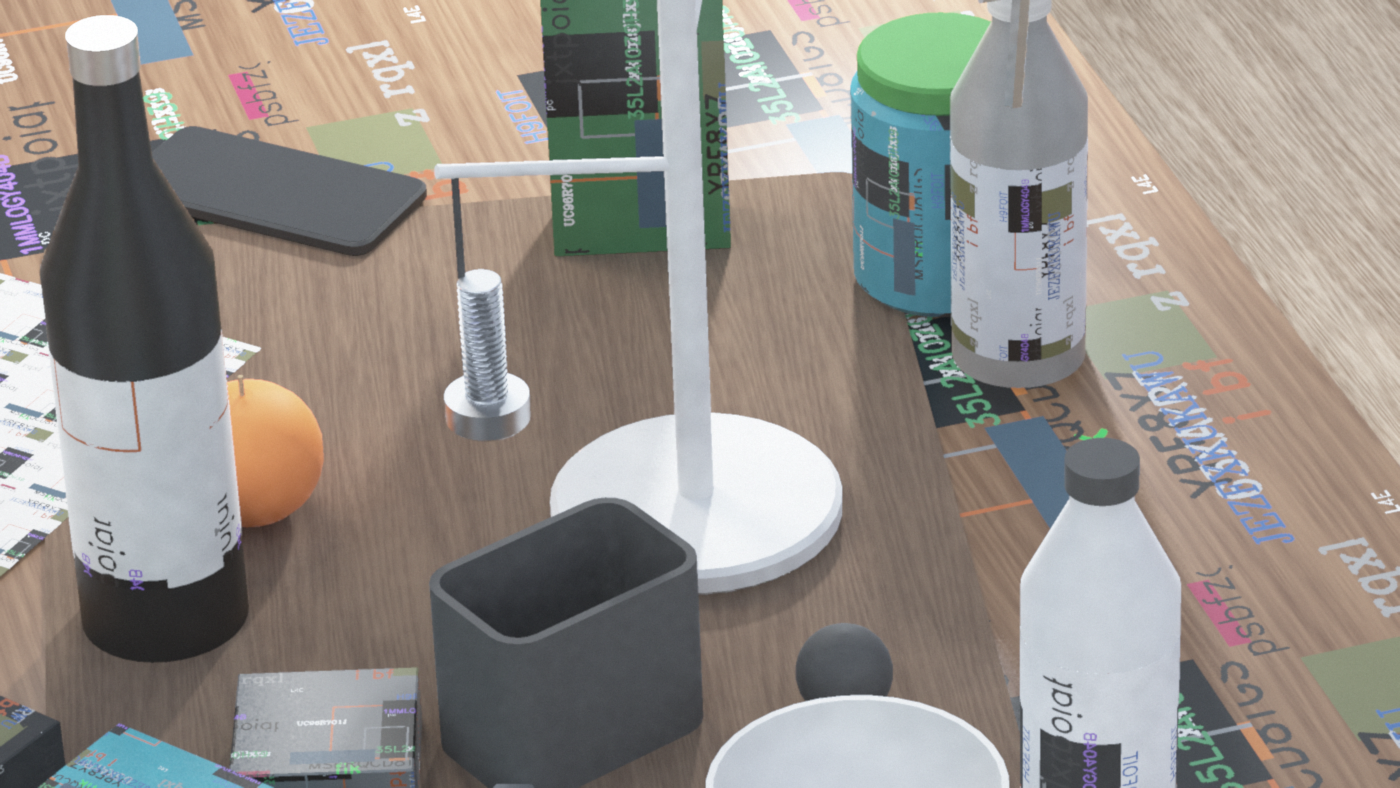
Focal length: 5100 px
- Guess how far the bottle at (1019, 210) is from the lens. Reply in plain English.
- I'd say 2.4 m.
- Guess how far the phone at (286, 190) is from the lens. Reply in plain English.
- I'd say 2.6 m.
- Guess how far the ball at (843, 663) is from the lens. Reply in plain English.
- I'd say 2.2 m.
- Guess how far the spot at pixel (18, 337) is from the lens. Reply in plain English.
- I'd say 2.5 m.
- Guess how far the spot at pixel (408, 118) is from the lens. Reply in plain English.
- I'd say 2.7 m.
- Guess how far the spot at pixel (995, 420) is from the lens. Reply in plain English.
- I'd say 2.4 m.
- For the spot at pixel (646, 64) and the spot at pixel (971, 787), which is farther from the camera? Reply in plain English.
- The spot at pixel (646, 64) lies farther out.
- What is the distance between the camera and the spot at pixel (1391, 209)? Reply in plain English.
- Roughly 4.0 m.
